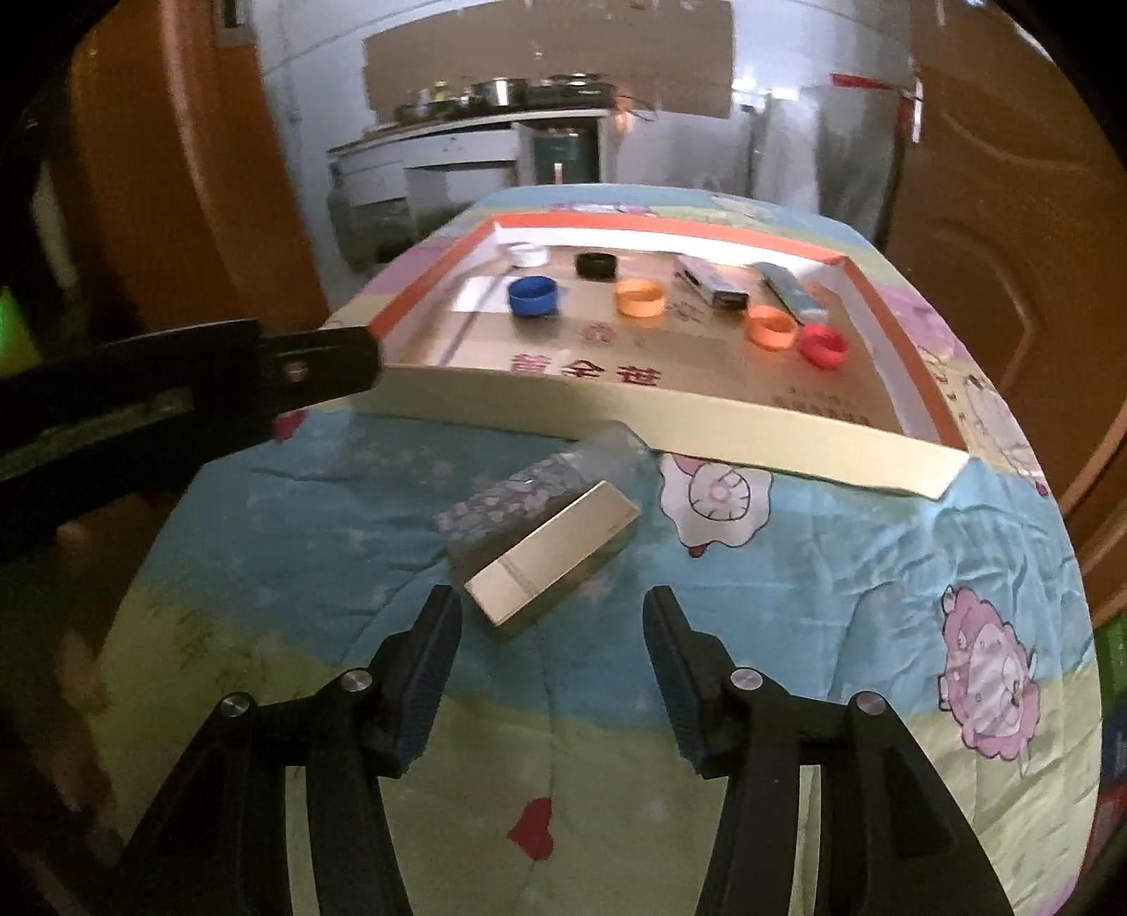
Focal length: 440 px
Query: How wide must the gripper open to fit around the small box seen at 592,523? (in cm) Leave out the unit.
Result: 1.7
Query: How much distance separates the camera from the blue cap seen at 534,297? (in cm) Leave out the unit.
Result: 24.0
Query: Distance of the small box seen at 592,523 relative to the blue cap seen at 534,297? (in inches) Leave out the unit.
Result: 6.5
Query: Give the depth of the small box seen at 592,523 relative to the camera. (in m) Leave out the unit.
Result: 0.132
